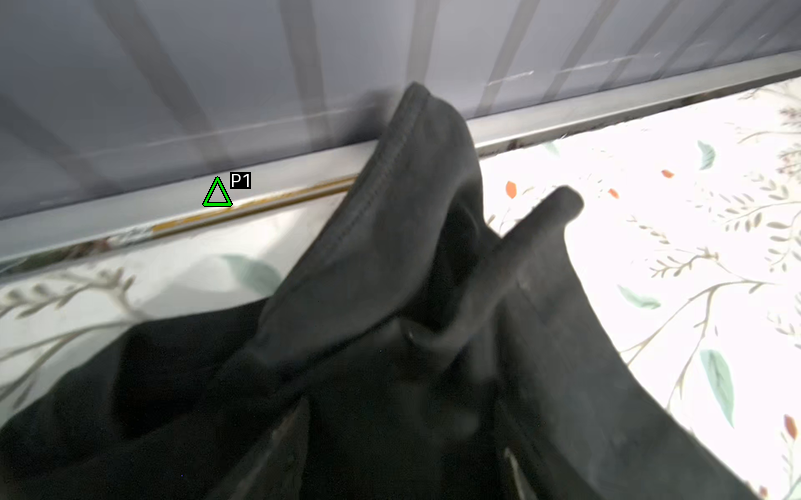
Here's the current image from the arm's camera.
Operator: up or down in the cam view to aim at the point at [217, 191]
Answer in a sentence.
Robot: In the wrist camera image, pointing straight at the point at [217, 191] requires the gripper to move up.
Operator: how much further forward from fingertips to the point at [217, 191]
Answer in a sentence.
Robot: Moving straight along its axis, the tool tip reaches the level of the point at [217, 191] after 8.6cm.
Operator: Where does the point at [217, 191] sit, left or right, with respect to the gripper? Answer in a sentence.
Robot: From the hand's current position, the point at [217, 191] is to the left.
